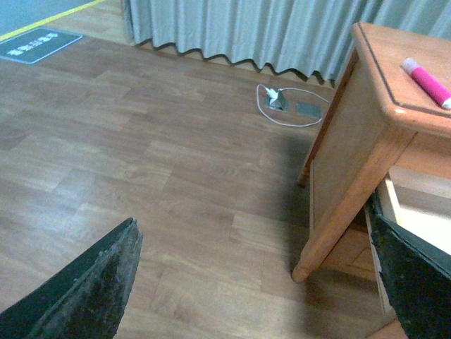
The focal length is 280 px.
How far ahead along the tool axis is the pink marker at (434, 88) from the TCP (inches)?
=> 11.6 inches.
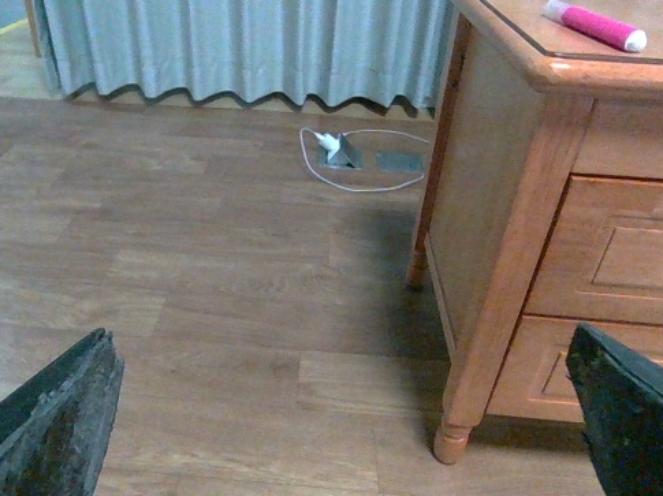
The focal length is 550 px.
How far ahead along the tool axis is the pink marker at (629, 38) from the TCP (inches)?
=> 13.2 inches.
